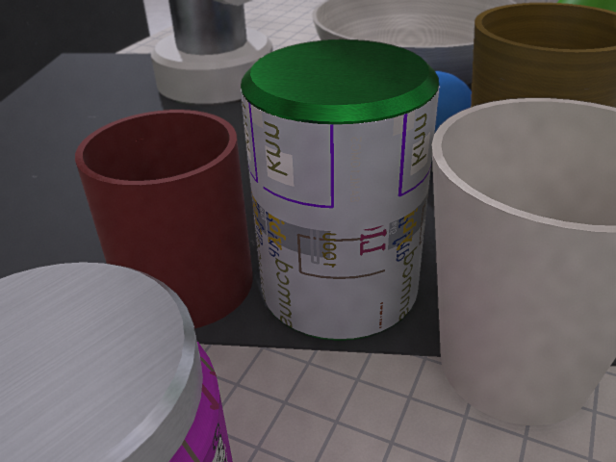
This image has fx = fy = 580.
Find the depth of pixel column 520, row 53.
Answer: Roughly 22.5 centimetres from the viewpoint.
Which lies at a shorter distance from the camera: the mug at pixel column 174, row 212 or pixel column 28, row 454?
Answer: Pixel column 28, row 454.
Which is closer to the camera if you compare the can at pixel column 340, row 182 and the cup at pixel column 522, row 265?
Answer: That would be the cup.
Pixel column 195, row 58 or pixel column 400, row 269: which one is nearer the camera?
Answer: pixel column 400, row 269
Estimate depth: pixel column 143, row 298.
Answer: The depth is 13.0 centimetres.
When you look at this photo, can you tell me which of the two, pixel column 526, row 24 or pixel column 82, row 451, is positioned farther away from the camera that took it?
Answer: The more distant is pixel column 526, row 24.
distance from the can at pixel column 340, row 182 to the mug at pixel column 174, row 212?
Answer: Just about 6.8 centimetres.
